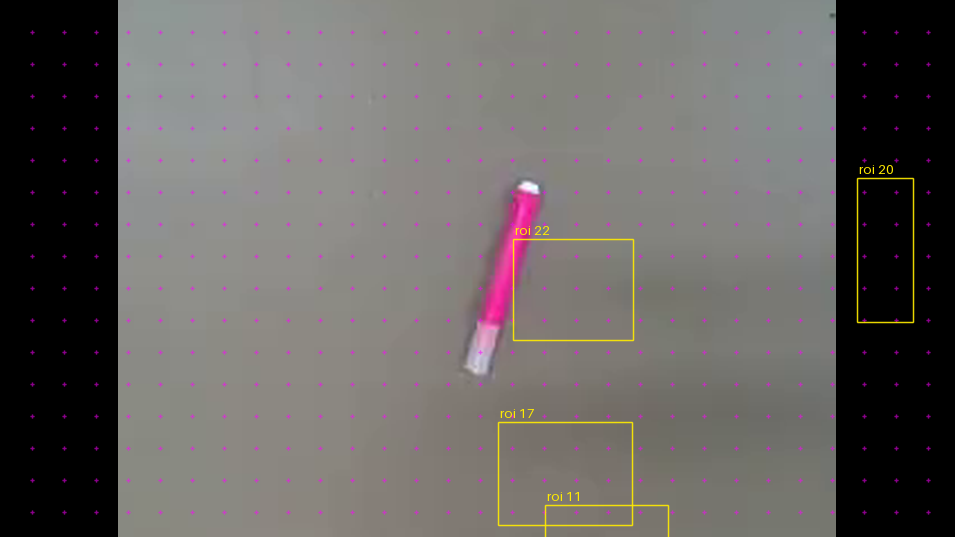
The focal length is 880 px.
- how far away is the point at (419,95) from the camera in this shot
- about 58.5 cm
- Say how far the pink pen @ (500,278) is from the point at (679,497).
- about 20.4 cm
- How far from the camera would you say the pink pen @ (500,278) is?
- about 59.1 cm
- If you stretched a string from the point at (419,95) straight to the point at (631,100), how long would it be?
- about 13.9 cm
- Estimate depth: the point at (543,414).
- about 61.3 cm
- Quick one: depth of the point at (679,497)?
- about 62.6 cm
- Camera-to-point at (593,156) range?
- about 59.6 cm
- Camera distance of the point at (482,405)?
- about 60.9 cm
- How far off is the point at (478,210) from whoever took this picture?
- about 59.5 cm
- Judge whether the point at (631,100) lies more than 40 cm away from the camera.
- yes
